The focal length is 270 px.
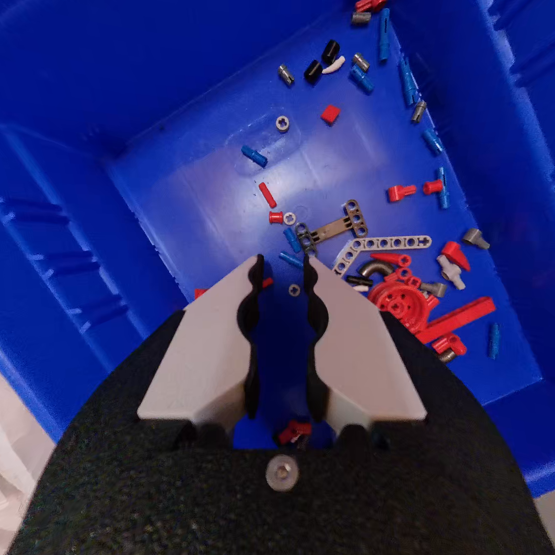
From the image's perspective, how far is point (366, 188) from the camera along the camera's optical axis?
166 mm

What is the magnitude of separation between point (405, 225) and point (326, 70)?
0.10 m

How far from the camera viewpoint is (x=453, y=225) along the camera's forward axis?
166 millimetres

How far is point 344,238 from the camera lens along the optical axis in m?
0.17

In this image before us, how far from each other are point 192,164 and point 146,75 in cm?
4.5

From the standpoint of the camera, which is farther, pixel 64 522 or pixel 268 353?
pixel 268 353

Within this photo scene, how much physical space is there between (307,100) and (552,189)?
0.423ft

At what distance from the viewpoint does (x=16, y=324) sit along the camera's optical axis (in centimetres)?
8.7

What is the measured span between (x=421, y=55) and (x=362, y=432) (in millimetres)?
183

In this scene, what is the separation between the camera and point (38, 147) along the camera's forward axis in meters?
0.13

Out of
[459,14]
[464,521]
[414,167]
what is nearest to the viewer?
[464,521]

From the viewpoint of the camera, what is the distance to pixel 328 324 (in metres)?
0.09

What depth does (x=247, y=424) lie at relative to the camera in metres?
0.18

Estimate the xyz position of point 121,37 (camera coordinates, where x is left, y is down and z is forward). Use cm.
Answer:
(6.2, -9.5, 11.4)

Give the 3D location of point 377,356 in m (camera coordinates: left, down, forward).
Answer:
(-0.030, 0.023, 0.077)

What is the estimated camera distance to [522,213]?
0.13 m

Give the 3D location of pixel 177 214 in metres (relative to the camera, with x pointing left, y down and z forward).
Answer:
(0.062, -0.039, 0.173)

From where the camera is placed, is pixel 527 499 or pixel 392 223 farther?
pixel 392 223

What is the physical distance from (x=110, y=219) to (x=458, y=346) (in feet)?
0.72

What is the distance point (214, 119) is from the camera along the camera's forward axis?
0.539 feet

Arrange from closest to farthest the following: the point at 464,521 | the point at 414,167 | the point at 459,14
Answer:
the point at 464,521 → the point at 459,14 → the point at 414,167

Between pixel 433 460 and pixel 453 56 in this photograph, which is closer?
pixel 433 460
